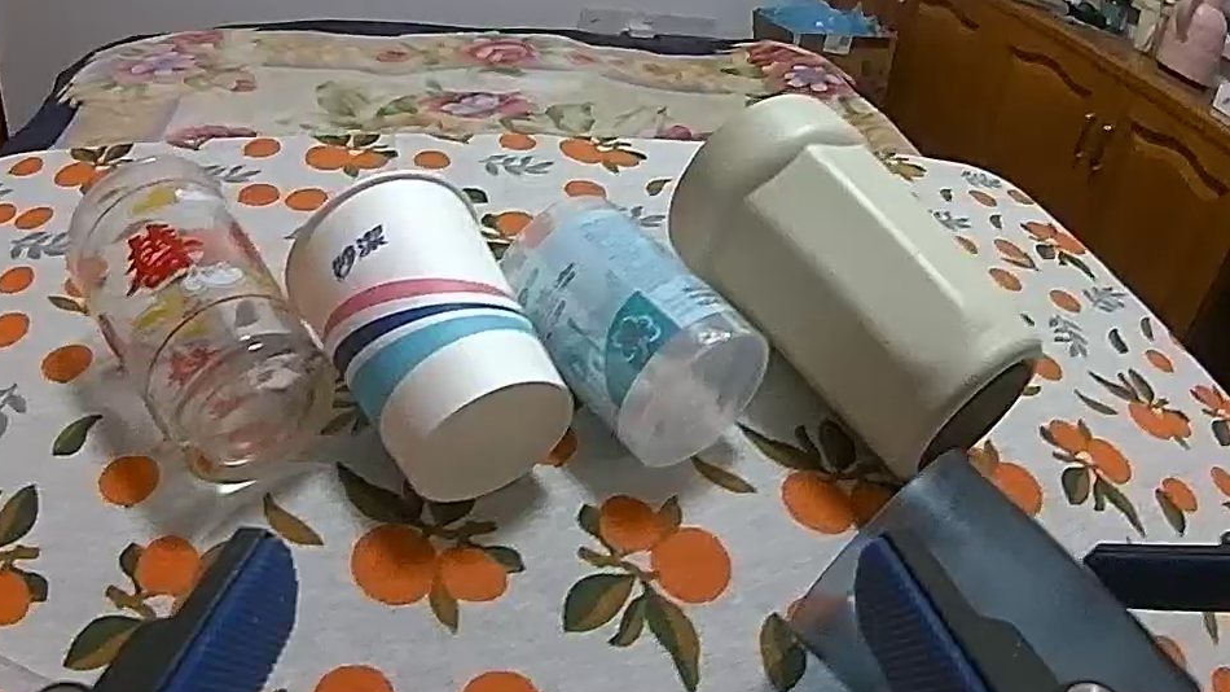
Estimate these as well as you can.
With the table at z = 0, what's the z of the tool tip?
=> Roughly 8.3 centimeters
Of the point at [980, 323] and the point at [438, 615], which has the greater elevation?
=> The point at [980, 323]
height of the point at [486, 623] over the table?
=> Roughly 0.0 centimeters
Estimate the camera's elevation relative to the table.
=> Roughly 18.9 centimeters
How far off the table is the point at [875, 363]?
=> Roughly 4.5 centimeters
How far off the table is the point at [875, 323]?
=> Roughly 5.6 centimeters
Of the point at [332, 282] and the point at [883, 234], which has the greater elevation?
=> The point at [883, 234]
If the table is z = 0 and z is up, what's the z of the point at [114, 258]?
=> Roughly 5.3 centimeters
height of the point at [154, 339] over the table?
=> Roughly 4.5 centimeters
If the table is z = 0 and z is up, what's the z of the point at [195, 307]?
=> Roughly 5.3 centimeters
